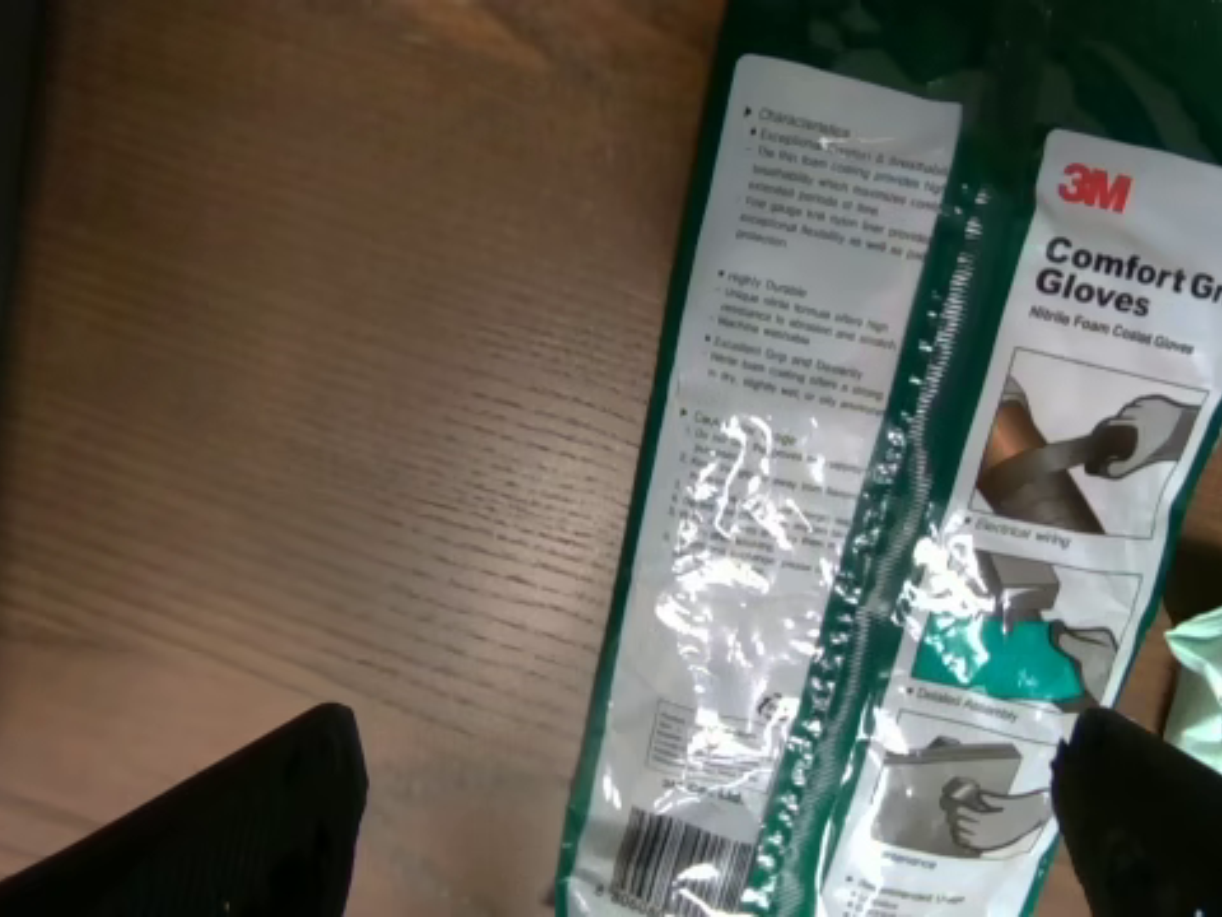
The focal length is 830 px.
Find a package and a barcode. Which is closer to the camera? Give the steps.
Package: pixel (1011, 179), depth ≈ 17.7 cm
Barcode: pixel (683, 867), depth ≈ 22.8 cm
Comparison: 17.7 < 22.8
Closer: package
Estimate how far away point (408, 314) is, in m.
0.205
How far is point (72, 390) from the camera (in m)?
0.214
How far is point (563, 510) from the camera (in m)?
0.218
